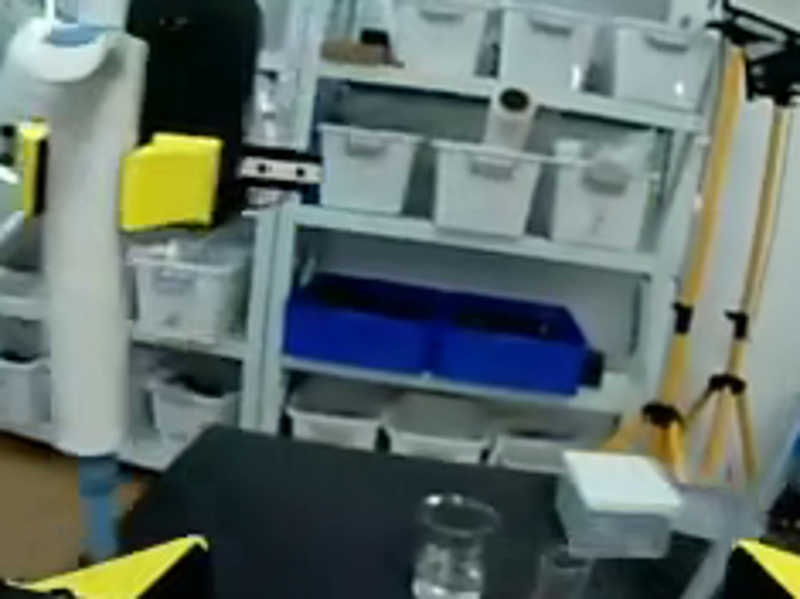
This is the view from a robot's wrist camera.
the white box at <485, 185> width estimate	0.25m.
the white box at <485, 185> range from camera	1.87m.
